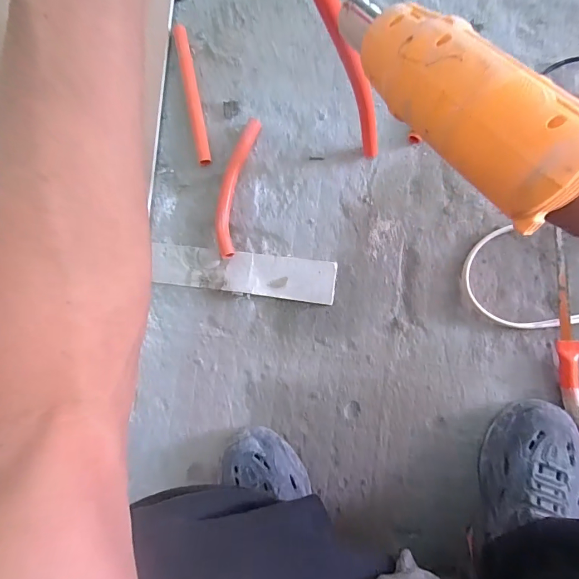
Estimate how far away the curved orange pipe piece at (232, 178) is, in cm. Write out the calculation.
Endpoints: (252, 118), (222, 257)
Physical size ≈ 21.5 cm
Size in the image = √((252 - 222)² + (257 - 118)²) = 142 px
Focal length ≈ 380 px
Depth = focal length · physical size / size in the image = 380 · 21.5 / 142 = 57.5 cm
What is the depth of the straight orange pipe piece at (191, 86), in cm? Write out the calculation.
Endpoints: (177, 23), (206, 164)
Physical size ≈ 22.3 cm
Size in the image = √((206 - 177)² + (164 - 23)²) = 144 px
Depth = focal length · physical size / size in the image = 380 · 22.3 / 144 = 58.8 cm
